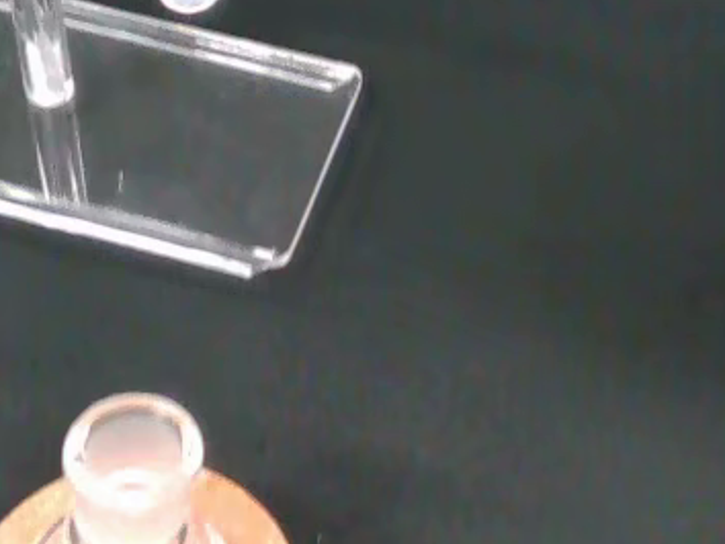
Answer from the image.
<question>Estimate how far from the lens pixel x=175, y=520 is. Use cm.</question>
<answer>25.8cm from the camera.</answer>
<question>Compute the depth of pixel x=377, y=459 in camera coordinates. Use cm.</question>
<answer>35.6cm from the camera.</answer>
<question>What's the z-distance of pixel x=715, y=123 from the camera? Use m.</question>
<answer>0.453m from the camera.</answer>
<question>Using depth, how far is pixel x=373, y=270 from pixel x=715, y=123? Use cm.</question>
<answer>It comes to 14.7cm.</answer>
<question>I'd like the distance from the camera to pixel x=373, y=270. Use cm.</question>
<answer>About 39.9cm from the camera.</answer>
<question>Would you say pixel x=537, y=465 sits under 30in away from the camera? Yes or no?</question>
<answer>Yes.</answer>
